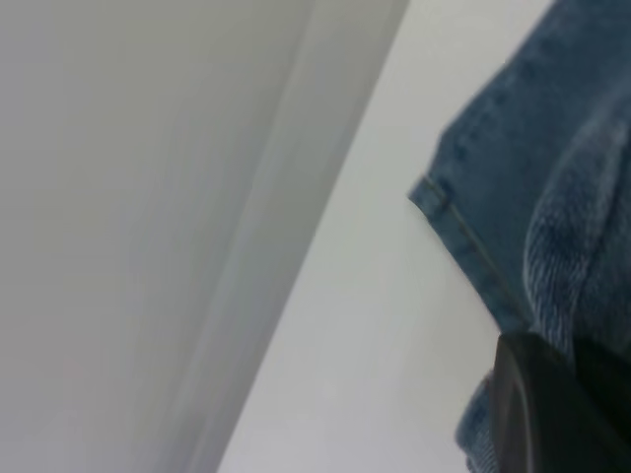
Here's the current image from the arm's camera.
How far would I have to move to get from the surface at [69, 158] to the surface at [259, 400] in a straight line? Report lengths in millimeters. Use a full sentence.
In the real scene, the surface at [69, 158] and the surface at [259, 400] are separated by 222 millimeters, point to point.
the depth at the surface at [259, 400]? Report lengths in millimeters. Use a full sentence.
From the lens, the surface at [259, 400] is about 464 millimeters away.
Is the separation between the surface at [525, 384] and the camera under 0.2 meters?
yes
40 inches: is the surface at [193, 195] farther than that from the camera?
no
